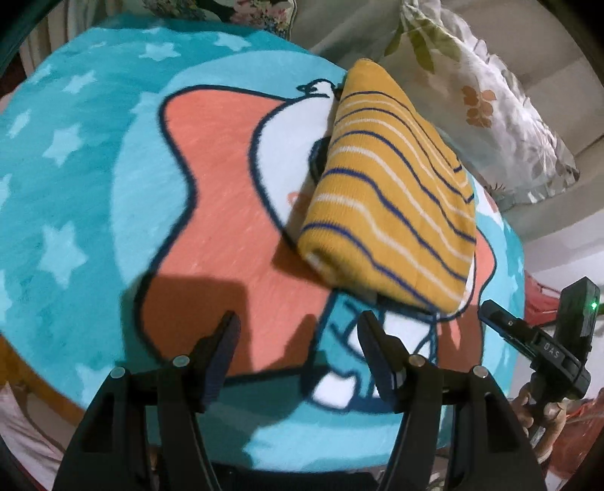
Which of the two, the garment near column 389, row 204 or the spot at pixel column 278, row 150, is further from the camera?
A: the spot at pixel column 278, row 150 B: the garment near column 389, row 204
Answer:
A
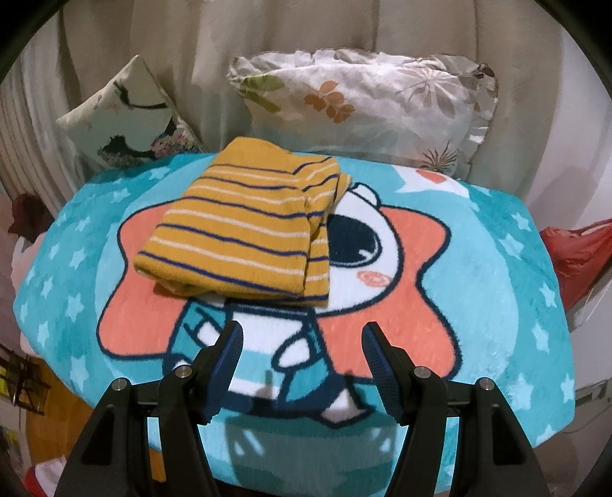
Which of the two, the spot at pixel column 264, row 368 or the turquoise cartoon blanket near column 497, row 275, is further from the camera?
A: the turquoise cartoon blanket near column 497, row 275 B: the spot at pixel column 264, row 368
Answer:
A
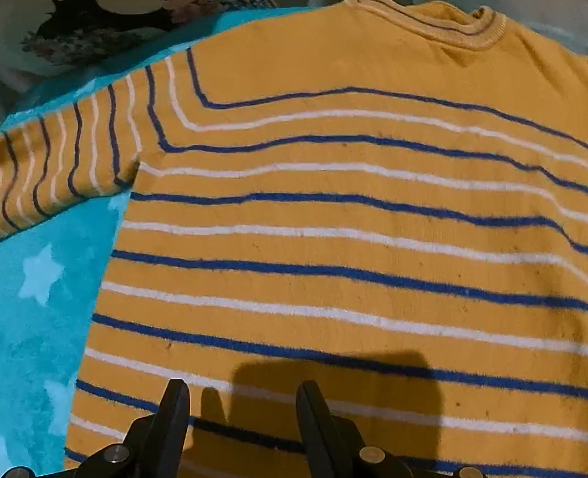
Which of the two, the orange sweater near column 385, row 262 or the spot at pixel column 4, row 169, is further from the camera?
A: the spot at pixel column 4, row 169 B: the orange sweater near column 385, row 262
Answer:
A
